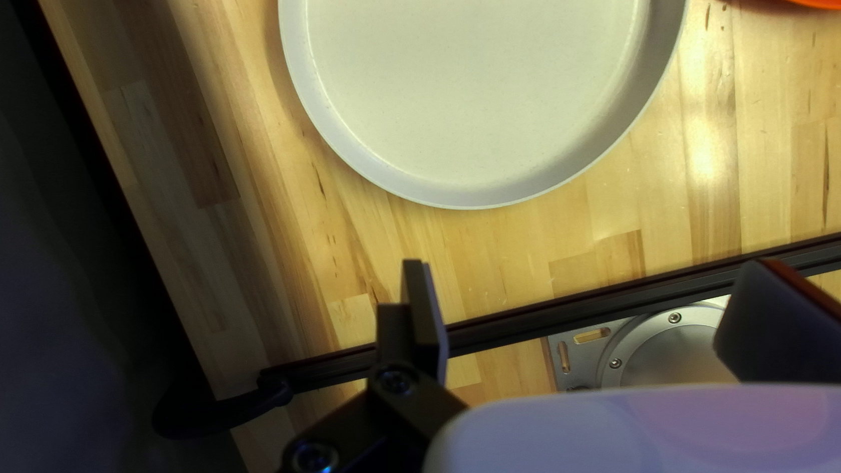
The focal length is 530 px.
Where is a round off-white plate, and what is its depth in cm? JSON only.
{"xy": [472, 96], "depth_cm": 36.1}
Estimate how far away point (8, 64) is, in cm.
44.2
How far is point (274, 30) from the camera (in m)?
0.353
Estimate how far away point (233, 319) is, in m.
0.432
